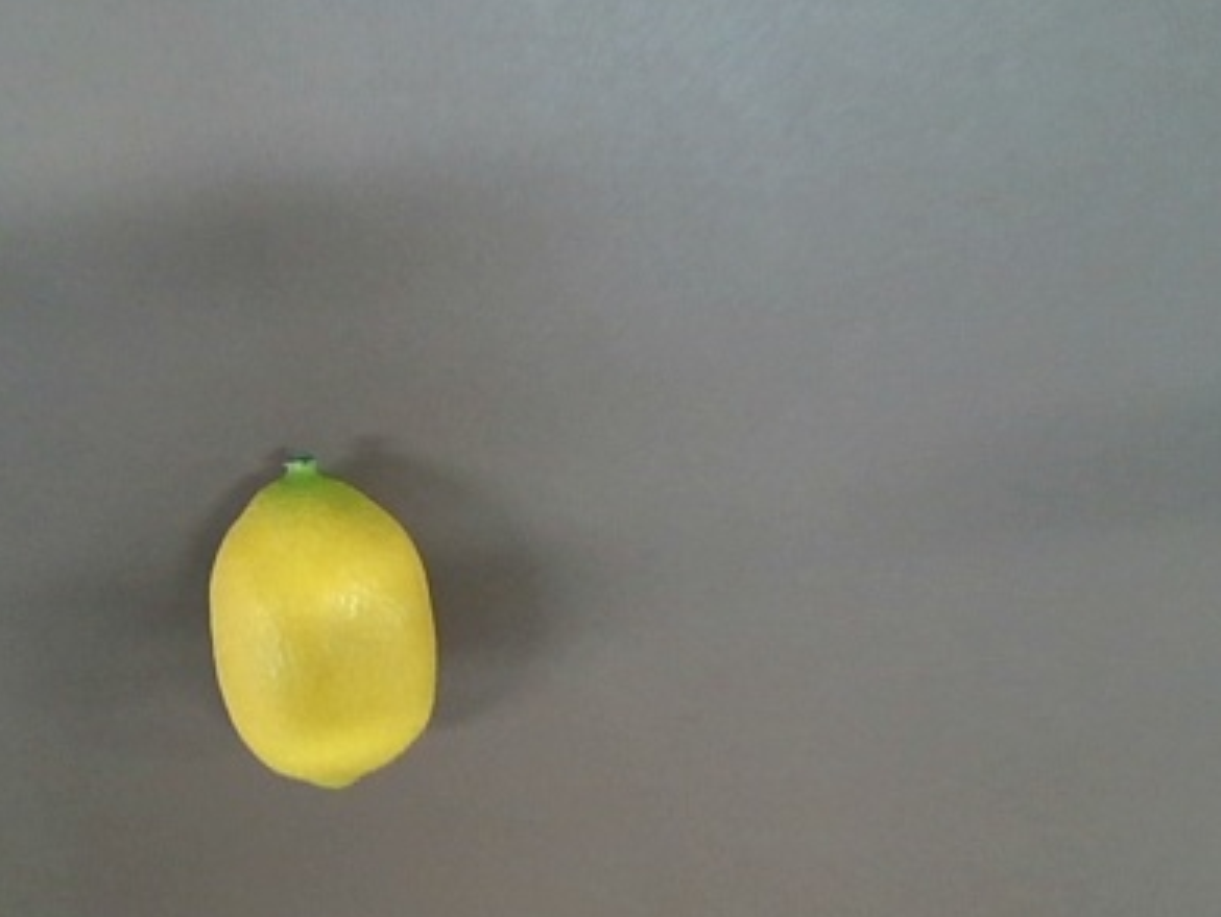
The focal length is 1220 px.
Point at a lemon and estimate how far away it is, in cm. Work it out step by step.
Pixel: (324, 627)
Endpoints: (322, 474), (322, 783)
Size in pixels = 783 - 474 = 309 px
Real size ≈ 8.5 cm
Depth = focal length × real size / size in pixels = 1220 × 8.5 / 309 = 33.6 cm
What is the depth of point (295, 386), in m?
0.348
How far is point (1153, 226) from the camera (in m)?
0.325
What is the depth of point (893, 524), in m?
0.358
